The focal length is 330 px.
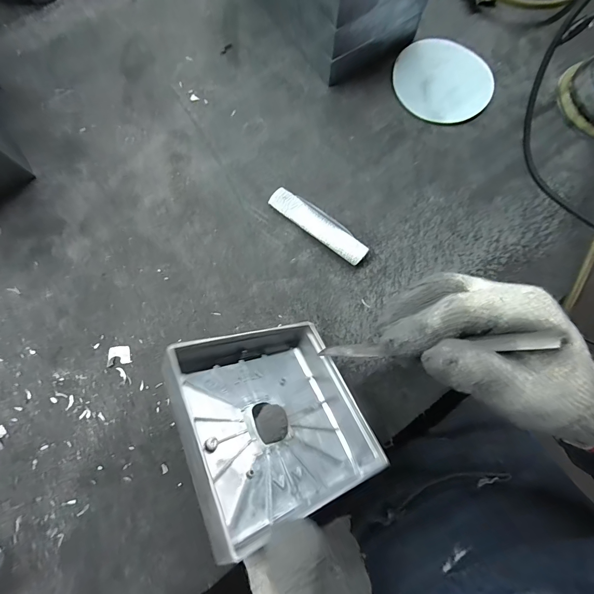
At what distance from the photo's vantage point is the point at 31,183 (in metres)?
0.36

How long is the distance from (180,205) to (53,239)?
13.7 cm

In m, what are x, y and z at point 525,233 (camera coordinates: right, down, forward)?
(0.250, -0.069, 0.359)

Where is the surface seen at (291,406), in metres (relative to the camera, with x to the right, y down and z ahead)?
(-0.005, 0.093, 0.279)

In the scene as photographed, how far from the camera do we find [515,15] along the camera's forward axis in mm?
422

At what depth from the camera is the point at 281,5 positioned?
1.268 feet

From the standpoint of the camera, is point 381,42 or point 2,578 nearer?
point 2,578

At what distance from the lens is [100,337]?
1.076 feet

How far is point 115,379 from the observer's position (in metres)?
0.32

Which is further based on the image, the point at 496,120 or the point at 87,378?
the point at 496,120

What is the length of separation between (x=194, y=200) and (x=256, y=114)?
0.13 meters

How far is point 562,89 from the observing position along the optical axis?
0.40 meters

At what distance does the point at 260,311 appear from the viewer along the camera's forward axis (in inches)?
13.21

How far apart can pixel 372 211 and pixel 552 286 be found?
0.20m

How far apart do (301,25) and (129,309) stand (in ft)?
1.21

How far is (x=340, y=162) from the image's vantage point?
1.223 feet

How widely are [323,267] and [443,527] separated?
272 millimetres

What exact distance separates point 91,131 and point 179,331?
259 millimetres

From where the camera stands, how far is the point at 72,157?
0.37 m

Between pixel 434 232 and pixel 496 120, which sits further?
pixel 496 120

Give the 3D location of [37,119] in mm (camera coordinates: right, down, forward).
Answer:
(-299, -205, 378)
